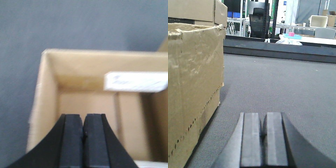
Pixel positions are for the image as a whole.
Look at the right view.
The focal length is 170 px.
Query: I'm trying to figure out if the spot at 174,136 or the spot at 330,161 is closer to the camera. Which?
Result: the spot at 330,161
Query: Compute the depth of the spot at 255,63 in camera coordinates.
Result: 889mm
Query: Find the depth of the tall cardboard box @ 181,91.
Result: 205mm
